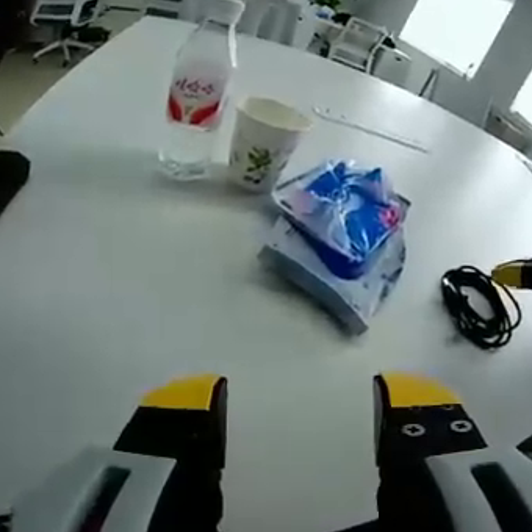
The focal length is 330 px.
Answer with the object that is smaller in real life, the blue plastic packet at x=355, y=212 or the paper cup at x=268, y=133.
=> The paper cup.
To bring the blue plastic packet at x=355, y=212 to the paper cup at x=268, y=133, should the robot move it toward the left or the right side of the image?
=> Left.
